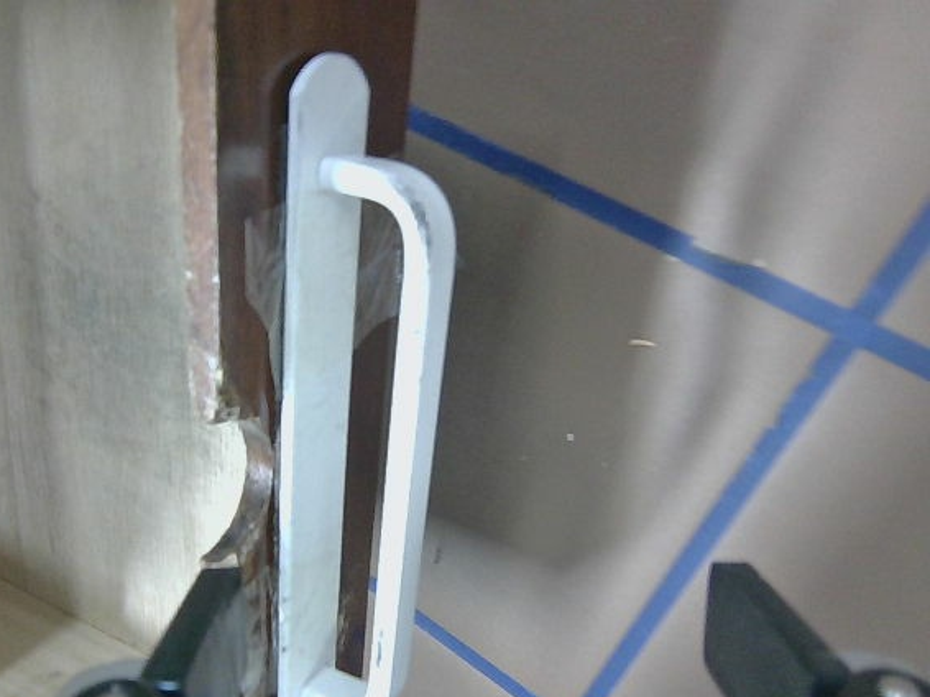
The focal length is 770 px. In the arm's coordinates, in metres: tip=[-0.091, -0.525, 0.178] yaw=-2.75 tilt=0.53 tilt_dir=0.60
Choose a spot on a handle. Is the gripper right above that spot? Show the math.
Handle: pixel (332, 173)
Where the gripper would land: (675, 369)
Gap right in the picture ≈ -0.043 m
Gap up in the picture ≈ 0.080 m
Picture right, in the arm's axes = (cos(yaw), sin(yaw)) = (cos(-2.75), sin(-2.75)) = (-0.924, -0.382)
Picture up, in the arm's axes = (-sin(yaw), cos(yaw)) = (0.382, -0.924)
Move = gap right × picture right + gap up × picture up = -0.043 × (-0.924, -0.382) + 0.080 × (0.382, -0.924) = (0.070, -0.057) m
Target = tip + move = (-0.091, -0.525) + (0.070, -0.057) = (-0.021, -0.582) m
Distance to move = √(0.070² + (-0.057)²) = 0.090 m
Lined up (within 0.02 m)? 0.090 ≥ 0.02, so no
